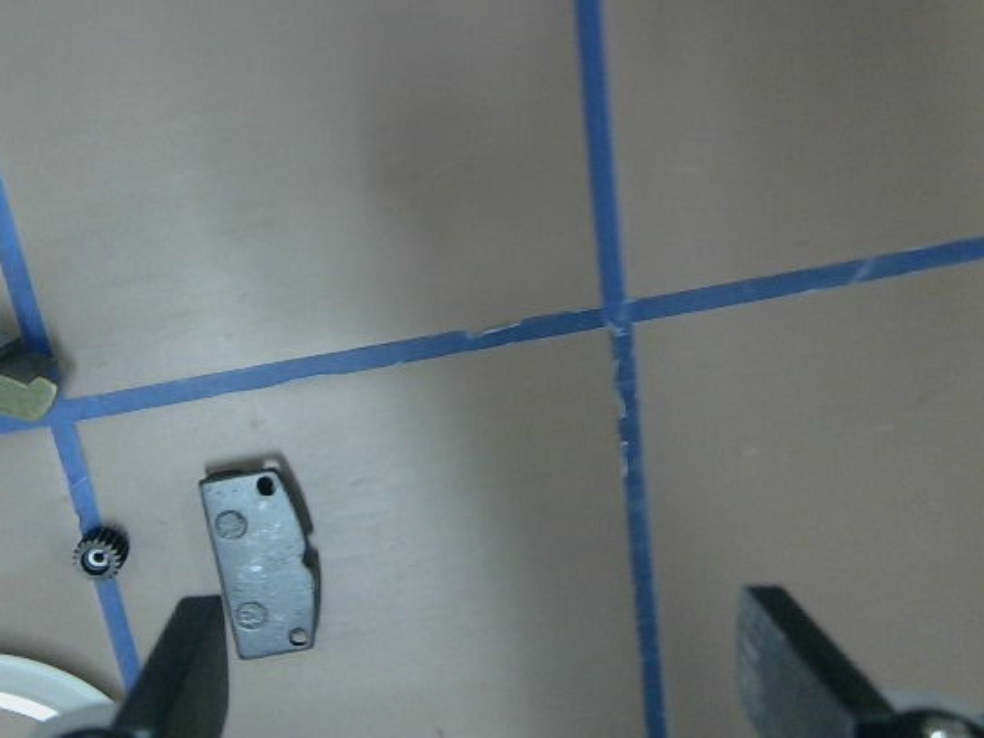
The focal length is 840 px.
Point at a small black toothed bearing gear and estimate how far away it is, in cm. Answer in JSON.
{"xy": [102, 552], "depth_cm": 36.4}
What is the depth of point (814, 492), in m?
0.377
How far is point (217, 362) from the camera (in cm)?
35.2
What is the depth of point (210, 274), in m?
0.342
